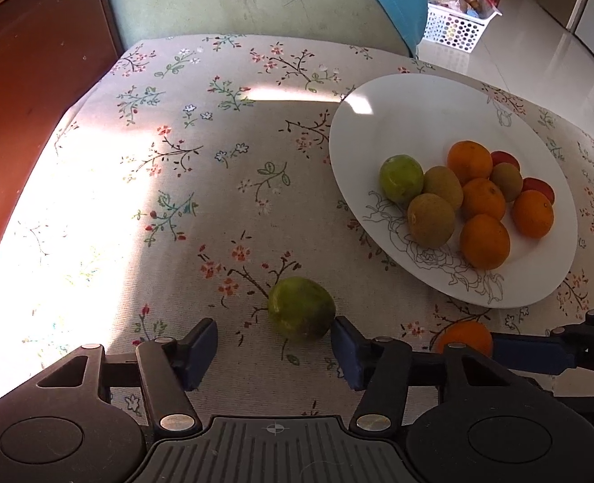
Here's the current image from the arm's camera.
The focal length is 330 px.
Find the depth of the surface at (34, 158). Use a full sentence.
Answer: The distance from the camera to the surface at (34, 158) is 209 mm.
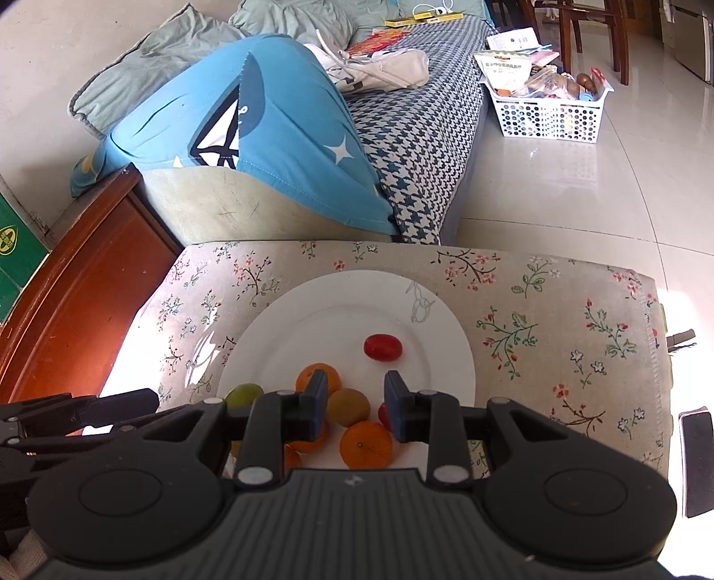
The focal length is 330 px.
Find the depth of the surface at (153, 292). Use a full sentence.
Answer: The distance from the camera to the surface at (153, 292) is 425 mm.
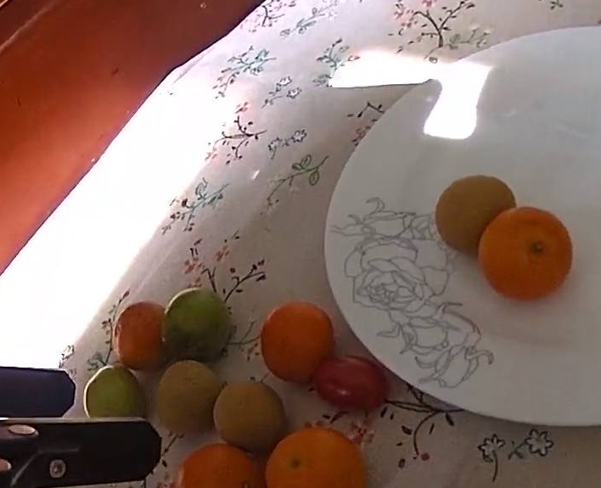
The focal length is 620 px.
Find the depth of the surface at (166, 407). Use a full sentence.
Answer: The distance from the camera to the surface at (166, 407) is 240 mm.
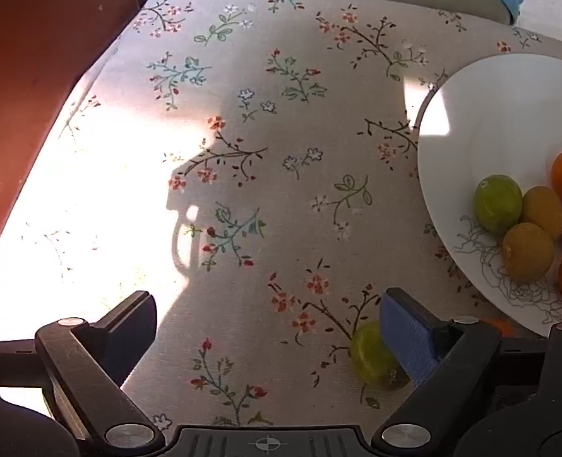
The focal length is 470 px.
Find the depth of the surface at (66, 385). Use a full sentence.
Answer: The distance from the camera to the surface at (66, 385) is 77 mm.
